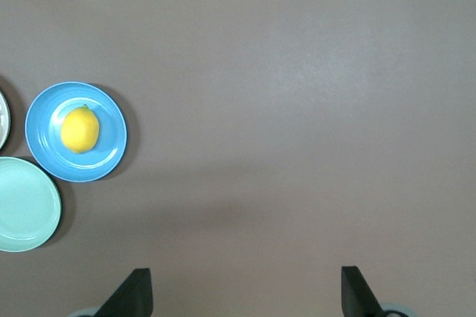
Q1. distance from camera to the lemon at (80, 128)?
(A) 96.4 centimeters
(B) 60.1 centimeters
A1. (B) 60.1 centimeters

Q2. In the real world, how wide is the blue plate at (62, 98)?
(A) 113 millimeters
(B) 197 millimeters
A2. (B) 197 millimeters

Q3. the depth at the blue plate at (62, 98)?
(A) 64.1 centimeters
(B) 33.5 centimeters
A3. (A) 64.1 centimeters

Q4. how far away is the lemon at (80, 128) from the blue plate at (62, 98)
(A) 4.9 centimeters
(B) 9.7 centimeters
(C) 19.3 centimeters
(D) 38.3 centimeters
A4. (B) 9.7 centimeters

